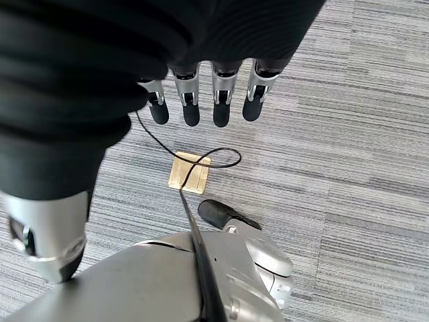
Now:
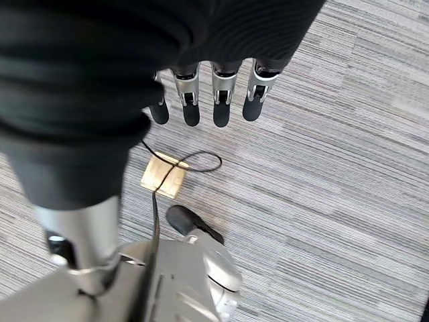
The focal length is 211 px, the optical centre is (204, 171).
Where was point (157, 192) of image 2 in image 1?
[184, 190]
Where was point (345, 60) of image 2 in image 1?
[348, 26]
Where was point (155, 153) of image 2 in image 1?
[175, 153]
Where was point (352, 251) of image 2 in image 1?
[398, 216]
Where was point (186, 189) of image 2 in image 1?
[212, 183]
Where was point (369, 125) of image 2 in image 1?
[387, 85]
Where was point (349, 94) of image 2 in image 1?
[359, 57]
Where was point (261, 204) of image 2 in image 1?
[292, 185]
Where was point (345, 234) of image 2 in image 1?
[387, 200]
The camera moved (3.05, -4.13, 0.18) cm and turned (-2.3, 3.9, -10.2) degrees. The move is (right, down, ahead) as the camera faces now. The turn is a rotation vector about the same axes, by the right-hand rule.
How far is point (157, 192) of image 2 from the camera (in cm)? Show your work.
Same point in image 1: (184, 190)
Lens distortion: small
With the camera's turn undone = (184, 190) rotated by (2.3, -3.9, 10.2) degrees = (167, 177)
Shift in y = 177 - 192 = -15 px
Pixels from centre = 177 - 171 = 6 px
Depth = (focal length * move down - pixels from centre * move ahead) / shift = (211 * (-4.13) - 6 * 0.18) / (-15) = (-871.43 - 1.08) / (-15) = -872.51 / (-15) = 58.2 cm
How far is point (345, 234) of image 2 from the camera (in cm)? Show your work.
Same point in image 1: (387, 200)
Lens distortion: small
With the camera's turn undone = (387, 200) rotated by (2.3, -3.9, 10.2) degrees = (355, 219)
Shift in y = 219 - 234 = -15 px
Pixels from centre = 219 - 171 = 48 px
Depth = (focal length * move down - pixels from centre * move ahead) / shift = (211 * (-4.13) - 48 * 0.18) / (-15) = (-871.43 - 8.64) / (-15) = -880.07 / (-15) = 58.7 cm
